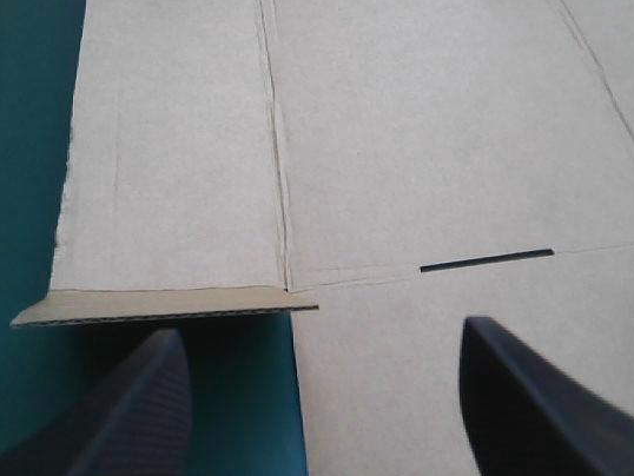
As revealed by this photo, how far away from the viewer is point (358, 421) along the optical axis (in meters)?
0.228

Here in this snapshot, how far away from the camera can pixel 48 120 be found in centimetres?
31.7

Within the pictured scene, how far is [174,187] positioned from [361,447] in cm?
14.9

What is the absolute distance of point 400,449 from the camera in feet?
0.730

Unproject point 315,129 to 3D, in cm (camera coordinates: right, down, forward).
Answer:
(-0.1, -5.7, 30.1)

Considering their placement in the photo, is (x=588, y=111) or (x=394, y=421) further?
(x=588, y=111)

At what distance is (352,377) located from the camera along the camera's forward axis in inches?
9.32

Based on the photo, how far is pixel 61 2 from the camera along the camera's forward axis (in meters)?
0.365

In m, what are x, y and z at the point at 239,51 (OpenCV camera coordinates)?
(-0.044, -0.108, 0.332)

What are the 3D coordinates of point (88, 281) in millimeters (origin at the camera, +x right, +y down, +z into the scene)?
(-102, 19, 264)

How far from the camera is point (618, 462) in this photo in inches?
2.70

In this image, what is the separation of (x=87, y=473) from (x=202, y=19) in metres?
0.318

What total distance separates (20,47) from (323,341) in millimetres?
260

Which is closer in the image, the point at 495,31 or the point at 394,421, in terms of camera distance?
the point at 394,421

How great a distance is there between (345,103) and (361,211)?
69mm

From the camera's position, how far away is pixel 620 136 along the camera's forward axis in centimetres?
28.7

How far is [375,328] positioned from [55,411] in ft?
0.437

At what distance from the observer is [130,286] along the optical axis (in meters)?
0.260

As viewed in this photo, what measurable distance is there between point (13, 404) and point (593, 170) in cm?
27.5

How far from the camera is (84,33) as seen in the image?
0.344 m
